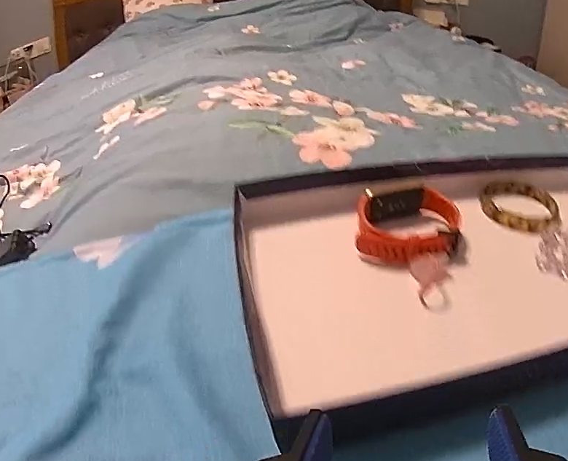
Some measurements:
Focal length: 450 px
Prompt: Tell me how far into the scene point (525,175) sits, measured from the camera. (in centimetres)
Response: Roughly 32.7 cm.

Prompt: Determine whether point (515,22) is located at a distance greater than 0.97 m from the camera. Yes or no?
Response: Yes.

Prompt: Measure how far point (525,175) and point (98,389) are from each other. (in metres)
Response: Roughly 0.338 m.

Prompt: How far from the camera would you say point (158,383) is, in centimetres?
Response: Roughly 20.6 cm.

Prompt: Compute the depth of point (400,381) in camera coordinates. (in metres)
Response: Roughly 0.193 m.

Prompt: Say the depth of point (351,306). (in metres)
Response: Roughly 0.238 m.

